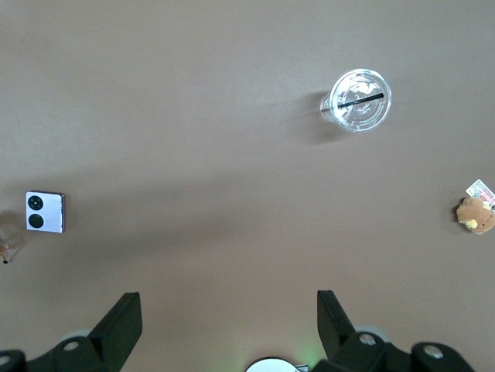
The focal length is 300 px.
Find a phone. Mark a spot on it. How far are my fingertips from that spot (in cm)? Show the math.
Where the fingertips would meet: at (229, 296), depth ≈ 16.4 cm
Phone: at (45, 211), depth ≈ 61.9 cm
Ahead = object depth - fingertip depth = 61.9 - 16.4 = 45.5 cm
Right of the fingertips ≈ -41.5 cm
Down from the fingertips ≈ -1.0 cm
Distance = sqrt(ahead^2 + right^2 + down^2) = sqrt(45.5^2 + (-41.5)^2 + (-1.0)^2) = 61.6 cm
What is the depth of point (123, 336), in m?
0.128
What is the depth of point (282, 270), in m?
0.669
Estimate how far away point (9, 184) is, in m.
0.627
